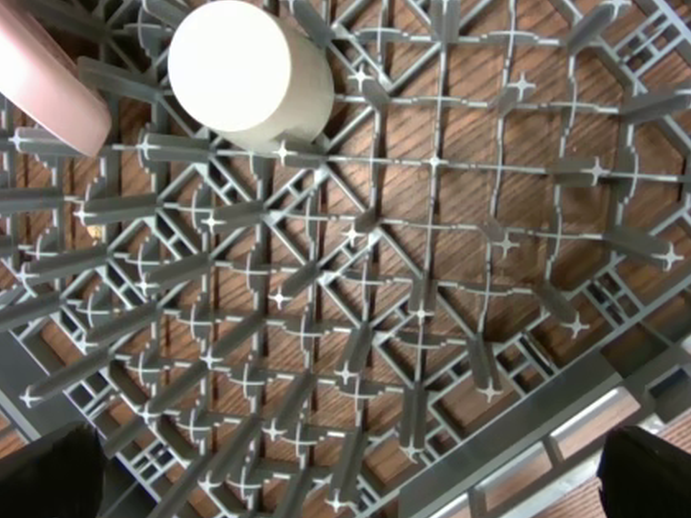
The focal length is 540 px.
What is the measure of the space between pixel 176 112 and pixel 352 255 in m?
0.15

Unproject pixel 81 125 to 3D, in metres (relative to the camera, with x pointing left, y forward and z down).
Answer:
(0.123, 0.248, -0.062)

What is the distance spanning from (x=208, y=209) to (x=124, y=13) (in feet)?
0.46

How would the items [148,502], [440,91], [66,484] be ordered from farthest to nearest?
[148,502] → [440,91] → [66,484]

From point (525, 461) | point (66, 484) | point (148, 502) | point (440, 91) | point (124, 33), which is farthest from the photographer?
point (148, 502)

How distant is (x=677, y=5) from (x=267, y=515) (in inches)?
16.47

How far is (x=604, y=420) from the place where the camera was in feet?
0.91

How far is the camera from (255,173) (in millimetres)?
346

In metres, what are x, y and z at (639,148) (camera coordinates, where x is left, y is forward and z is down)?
(-0.176, 0.315, -0.066)

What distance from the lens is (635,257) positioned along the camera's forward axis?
271 mm

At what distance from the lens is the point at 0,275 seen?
0.40 meters

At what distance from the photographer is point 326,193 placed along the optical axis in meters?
0.35

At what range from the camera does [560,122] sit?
31.7cm

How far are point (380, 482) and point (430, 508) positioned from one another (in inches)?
2.52

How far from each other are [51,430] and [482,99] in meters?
0.36

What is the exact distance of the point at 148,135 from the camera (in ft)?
0.98

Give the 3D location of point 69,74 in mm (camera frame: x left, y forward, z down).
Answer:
(120, 233, -80)

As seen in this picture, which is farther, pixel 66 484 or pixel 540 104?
pixel 540 104

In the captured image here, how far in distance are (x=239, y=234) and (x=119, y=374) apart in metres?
0.14

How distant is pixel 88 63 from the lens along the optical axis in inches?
11.22

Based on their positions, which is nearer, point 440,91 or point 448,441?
point 440,91

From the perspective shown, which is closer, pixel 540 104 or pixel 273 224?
pixel 540 104

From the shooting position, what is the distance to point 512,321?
13.45 inches
